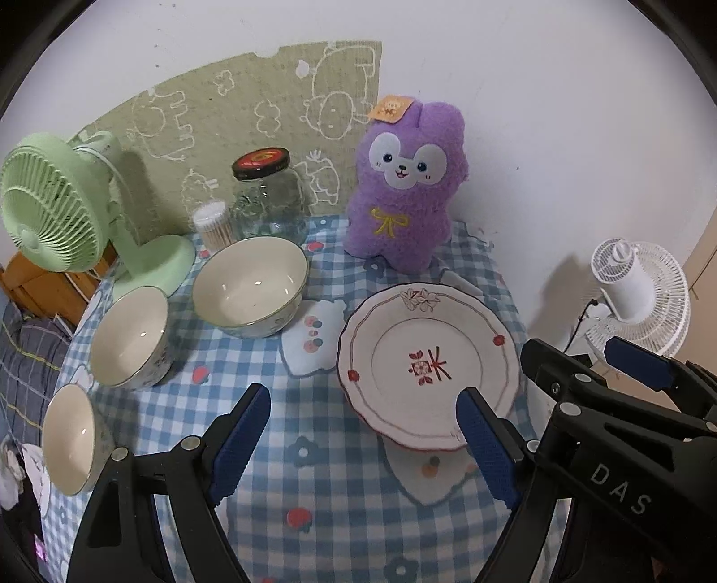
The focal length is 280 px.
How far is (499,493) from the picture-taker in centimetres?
6.4

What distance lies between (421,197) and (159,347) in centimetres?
31.2

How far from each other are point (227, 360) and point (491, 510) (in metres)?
0.308

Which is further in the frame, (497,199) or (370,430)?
(497,199)

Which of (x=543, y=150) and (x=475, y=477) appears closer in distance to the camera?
(x=475, y=477)

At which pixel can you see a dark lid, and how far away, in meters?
(261, 163), 0.266 meters

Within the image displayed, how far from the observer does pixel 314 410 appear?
24.5 cm

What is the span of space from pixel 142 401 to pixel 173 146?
0.360 metres

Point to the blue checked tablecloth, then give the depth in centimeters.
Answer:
[313,493], 19.8 centimeters

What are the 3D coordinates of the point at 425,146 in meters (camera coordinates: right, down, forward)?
(0.071, -0.186, 0.262)

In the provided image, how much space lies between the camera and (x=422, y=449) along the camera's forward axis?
7.63 inches

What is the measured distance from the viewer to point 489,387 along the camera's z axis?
24.1cm

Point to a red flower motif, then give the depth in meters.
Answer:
[426,363], 0.270 meters

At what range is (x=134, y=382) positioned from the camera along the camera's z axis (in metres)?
0.190

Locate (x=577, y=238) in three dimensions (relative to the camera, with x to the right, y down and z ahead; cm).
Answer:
(47.3, -16.3, 45.1)

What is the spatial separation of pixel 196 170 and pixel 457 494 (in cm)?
52.7

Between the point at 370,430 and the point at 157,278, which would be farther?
the point at 157,278

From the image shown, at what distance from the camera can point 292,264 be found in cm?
28.3

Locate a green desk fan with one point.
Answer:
(58, 206)

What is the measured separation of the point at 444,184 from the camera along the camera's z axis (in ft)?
0.909

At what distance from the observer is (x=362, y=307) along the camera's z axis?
278 mm

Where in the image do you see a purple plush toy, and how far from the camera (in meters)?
[403,188], 0.281 meters
